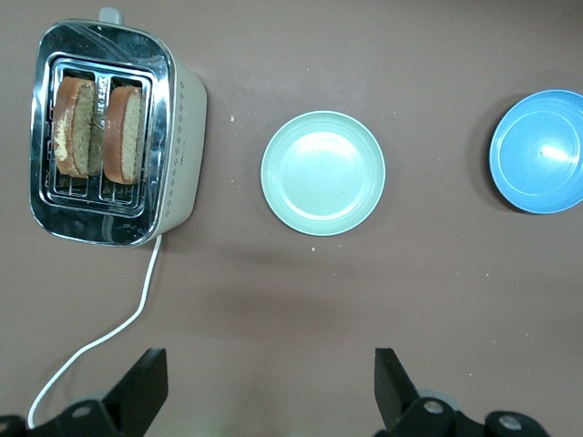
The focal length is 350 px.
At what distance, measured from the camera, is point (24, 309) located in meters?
0.613

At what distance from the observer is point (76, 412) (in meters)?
0.102

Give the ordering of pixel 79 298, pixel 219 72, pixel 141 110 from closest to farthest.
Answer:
1. pixel 141 110
2. pixel 219 72
3. pixel 79 298

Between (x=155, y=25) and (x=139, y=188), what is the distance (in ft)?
1.004

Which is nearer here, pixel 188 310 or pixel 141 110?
pixel 141 110

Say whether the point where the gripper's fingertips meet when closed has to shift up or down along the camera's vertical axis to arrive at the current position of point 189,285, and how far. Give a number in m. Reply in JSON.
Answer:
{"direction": "down", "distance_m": 0.047}

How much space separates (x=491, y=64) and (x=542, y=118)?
12.3 cm

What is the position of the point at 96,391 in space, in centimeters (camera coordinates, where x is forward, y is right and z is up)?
(64.1, -36.4, -31.1)

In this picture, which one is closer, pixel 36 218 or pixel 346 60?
pixel 36 218

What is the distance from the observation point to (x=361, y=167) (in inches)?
22.79

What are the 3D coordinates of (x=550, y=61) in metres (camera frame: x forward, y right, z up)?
(0.570, 0.417, 0.263)

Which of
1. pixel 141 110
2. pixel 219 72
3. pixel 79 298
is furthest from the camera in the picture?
pixel 79 298

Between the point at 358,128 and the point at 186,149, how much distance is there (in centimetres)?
26.6

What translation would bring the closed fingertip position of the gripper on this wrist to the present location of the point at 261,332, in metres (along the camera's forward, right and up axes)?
(0.465, -0.048, -0.135)

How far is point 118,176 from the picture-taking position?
37.8 centimetres

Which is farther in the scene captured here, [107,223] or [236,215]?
[236,215]

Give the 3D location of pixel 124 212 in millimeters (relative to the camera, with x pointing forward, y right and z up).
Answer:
(410, -199, 12)

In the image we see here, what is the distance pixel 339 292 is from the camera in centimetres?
62.2

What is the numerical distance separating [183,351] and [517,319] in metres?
0.609

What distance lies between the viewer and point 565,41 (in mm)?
567

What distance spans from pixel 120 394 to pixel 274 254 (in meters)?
0.495

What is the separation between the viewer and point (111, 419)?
0.346 feet

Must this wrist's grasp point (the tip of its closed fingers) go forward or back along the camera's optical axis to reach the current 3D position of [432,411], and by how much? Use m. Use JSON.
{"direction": "back", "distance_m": 0.063}

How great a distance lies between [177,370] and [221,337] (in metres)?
0.106

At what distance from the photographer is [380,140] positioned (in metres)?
0.583

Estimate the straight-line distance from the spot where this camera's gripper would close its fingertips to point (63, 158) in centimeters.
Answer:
32.6

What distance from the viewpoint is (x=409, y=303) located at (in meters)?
0.627
